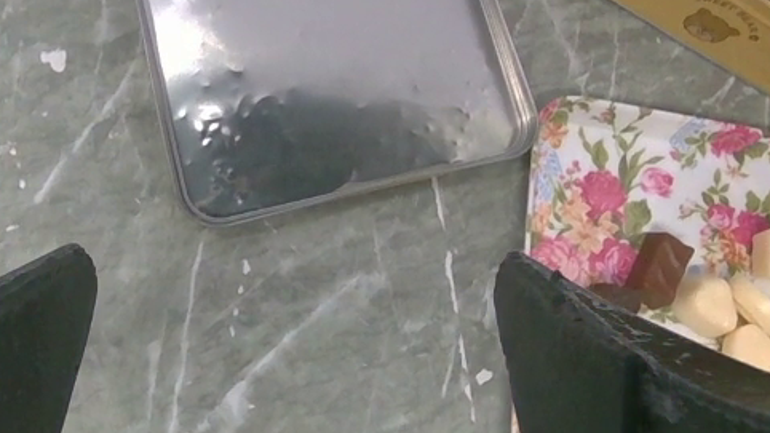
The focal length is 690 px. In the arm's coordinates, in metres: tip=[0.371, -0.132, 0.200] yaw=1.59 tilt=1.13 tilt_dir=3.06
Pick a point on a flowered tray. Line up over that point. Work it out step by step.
Flowered tray: pixel (642, 170)
Spot straight below the gripper: (224, 304)
Gap right in the image ≈ 0.220 m
Gap up in the image ≈ 0.076 m
Image right, in the arm's axes = (cos(yaw), sin(yaw)) = (cos(1.59), sin(1.59)) = (-0.019, 1.000)
Image up, in the arm's axes = (-sin(yaw), cos(yaw)) = (-1.000, -0.019)
Move = gap right * image right + gap up * image up = 0.220 * (-0.019, 1.000) + 0.076 * (-1.000, -0.019) = (-0.080, 0.219) m
New position = tip + move = (0.371, -0.132) + (-0.080, 0.219) = (0.291, 0.087) m
Distance to move = sqrt((-0.080)^2 + 0.219^2) = 0.233 m
Lined up already (within 0.02 m)? 0.233 >= 0.02, so no
